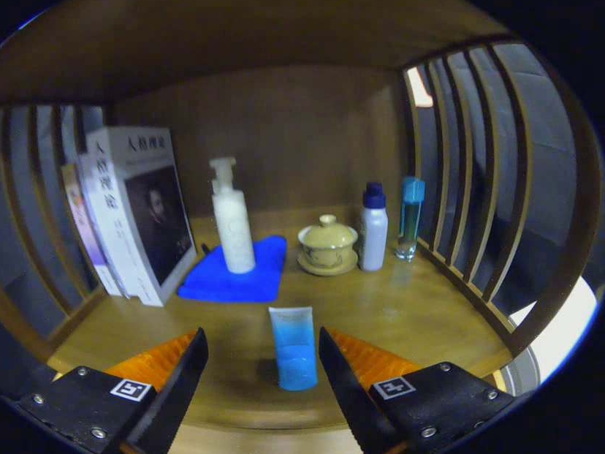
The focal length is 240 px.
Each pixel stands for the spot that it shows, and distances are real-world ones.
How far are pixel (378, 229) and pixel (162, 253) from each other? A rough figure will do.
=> Somewhere around 29cm.
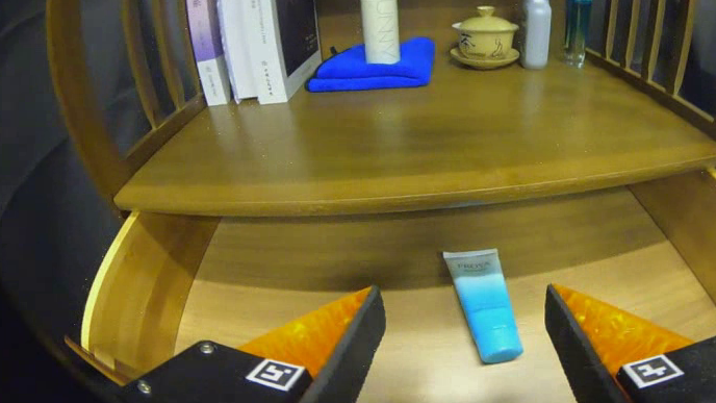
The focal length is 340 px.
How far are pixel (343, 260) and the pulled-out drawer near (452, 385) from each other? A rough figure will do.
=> Somewhere around 15cm.
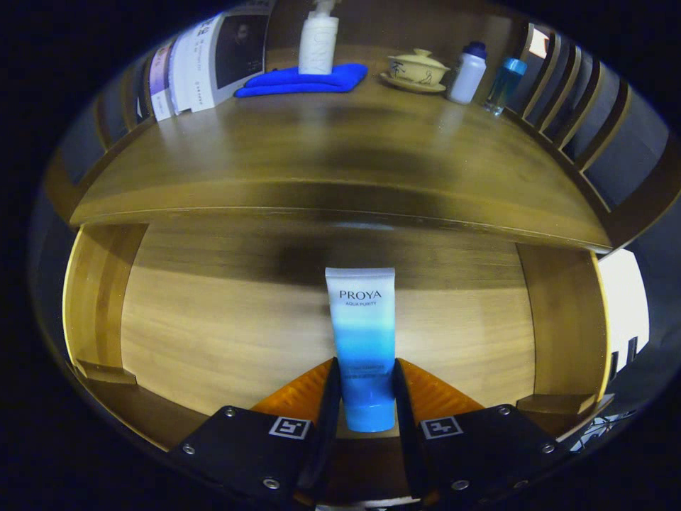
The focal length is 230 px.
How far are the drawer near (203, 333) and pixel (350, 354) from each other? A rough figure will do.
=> Somewhere around 14cm.
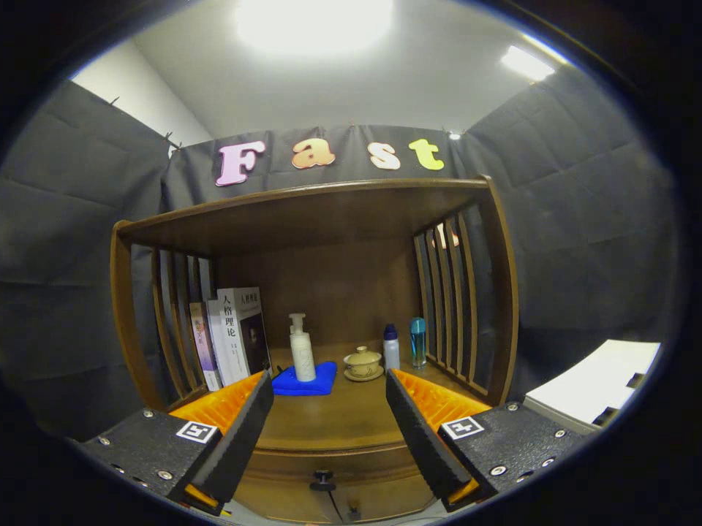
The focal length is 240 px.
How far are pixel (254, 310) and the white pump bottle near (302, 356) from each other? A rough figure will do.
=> Somewhere around 16cm.
